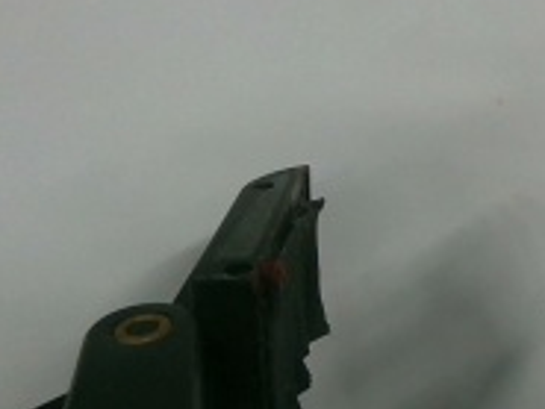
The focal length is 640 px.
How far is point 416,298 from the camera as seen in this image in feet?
0.388

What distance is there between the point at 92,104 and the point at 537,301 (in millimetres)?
102

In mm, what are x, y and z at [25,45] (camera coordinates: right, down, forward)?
(-55, -36, 157)

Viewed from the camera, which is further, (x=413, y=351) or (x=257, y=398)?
(x=413, y=351)

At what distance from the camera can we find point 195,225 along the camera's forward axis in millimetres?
130

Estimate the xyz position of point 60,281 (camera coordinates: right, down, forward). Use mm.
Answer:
(-39, 14, 127)

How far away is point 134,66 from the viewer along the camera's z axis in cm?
15.2

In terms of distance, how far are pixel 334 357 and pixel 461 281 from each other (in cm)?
2.8

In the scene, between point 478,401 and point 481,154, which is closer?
point 478,401

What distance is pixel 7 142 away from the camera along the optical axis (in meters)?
0.144

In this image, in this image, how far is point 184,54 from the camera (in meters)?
0.152

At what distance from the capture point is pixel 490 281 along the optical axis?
11.8cm

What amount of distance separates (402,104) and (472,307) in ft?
0.160

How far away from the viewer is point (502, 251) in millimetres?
121

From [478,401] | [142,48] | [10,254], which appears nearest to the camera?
[478,401]

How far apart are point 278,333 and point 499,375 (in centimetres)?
5.4

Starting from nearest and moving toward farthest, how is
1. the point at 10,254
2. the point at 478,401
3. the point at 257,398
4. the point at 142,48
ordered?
the point at 257,398, the point at 478,401, the point at 10,254, the point at 142,48

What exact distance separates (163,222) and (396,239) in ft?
0.151

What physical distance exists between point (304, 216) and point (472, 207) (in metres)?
0.049

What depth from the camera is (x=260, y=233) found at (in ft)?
0.265

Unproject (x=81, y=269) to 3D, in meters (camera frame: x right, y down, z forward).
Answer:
(-0.035, 0.012, 0.128)

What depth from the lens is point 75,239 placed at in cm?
13.1

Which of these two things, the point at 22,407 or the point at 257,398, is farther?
the point at 22,407
